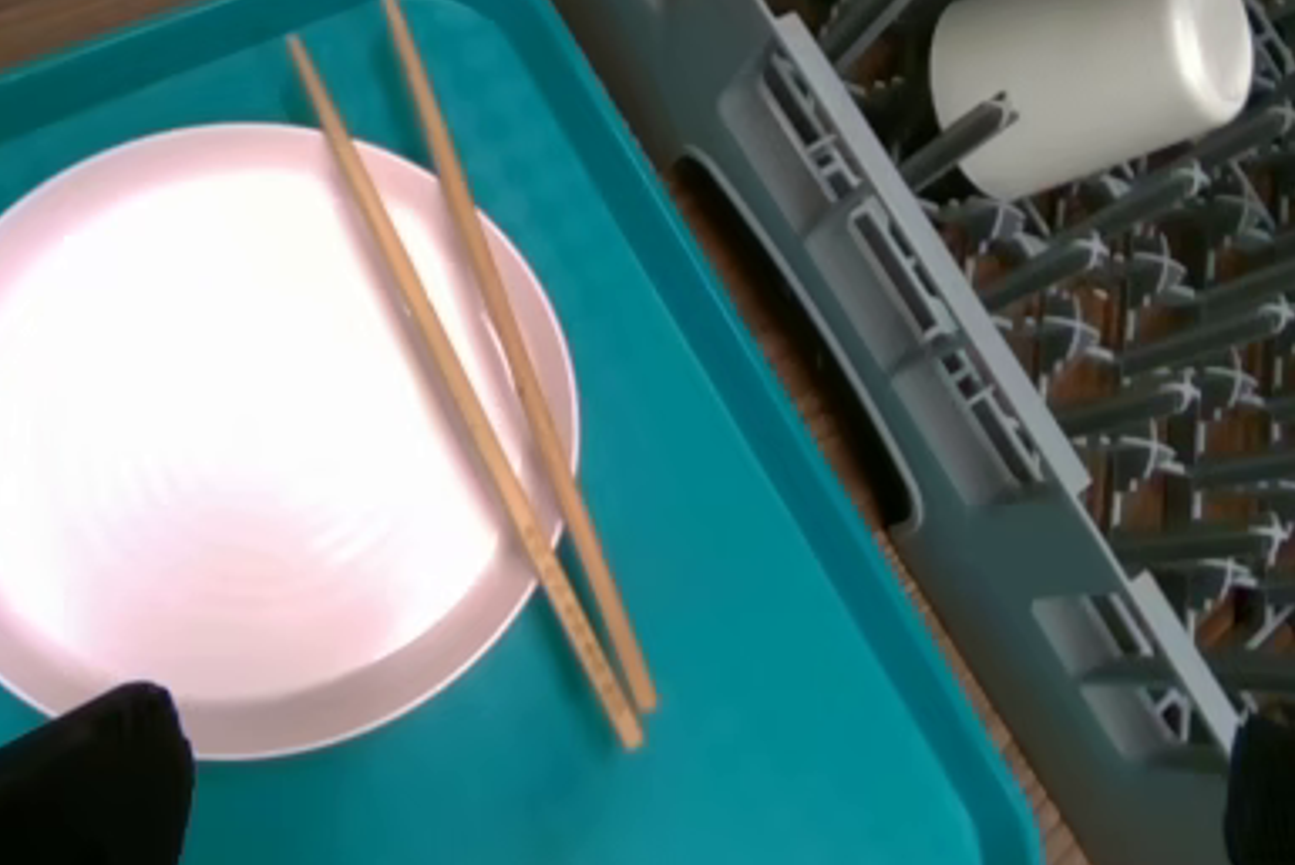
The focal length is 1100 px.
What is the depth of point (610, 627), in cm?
32.8
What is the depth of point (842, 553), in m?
0.382
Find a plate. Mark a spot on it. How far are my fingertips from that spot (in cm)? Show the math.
Where the fingertips would meet: at (702, 746), depth ≈ 9.5 cm
Plate: at (196, 520), depth ≈ 32.3 cm
Ahead = object depth - fingertip depth = 32.3 - 9.5 = 22.8 cm
Right of the fingertips ≈ -15.2 cm
Down from the fingertips ≈ 1.4 cm
Straight-line distance = sqrt(ahead^2 + right^2 + down^2) = sqrt(22.8^2 + (-15.2)^2 + 1.4^2) = 27.4 cm
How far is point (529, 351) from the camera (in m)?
0.342
